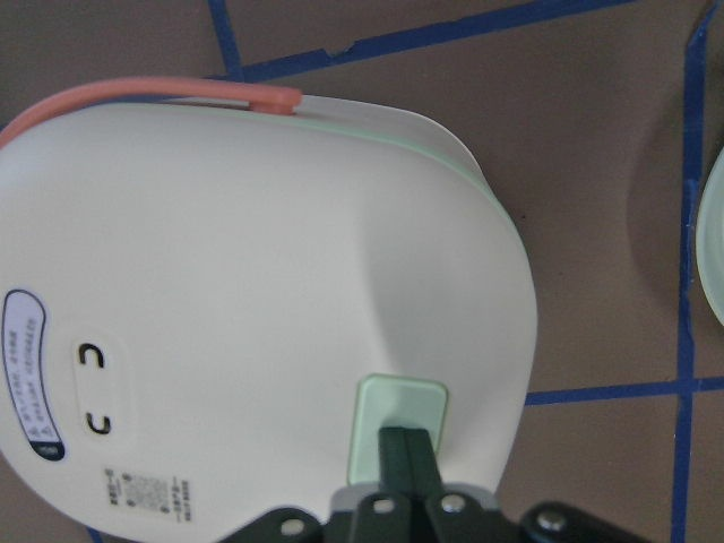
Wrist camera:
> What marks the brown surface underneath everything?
Strips of blue tape cross it in a grid-like pattern.
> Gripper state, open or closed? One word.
Closed
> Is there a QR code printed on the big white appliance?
Yes, there's one.
> depth check: the rice cooker button near x=397, y=397 beyond the spot at pixel x=619, y=163? (yes/no)
no
> How far from the spot at pixel x=570, y=474 is the spot at pixel x=122, y=338 in centimeters? Number only.
33.2
> Distance of the spot at pixel x=570, y=474 from the lens in centimeters? Number only.
37.2
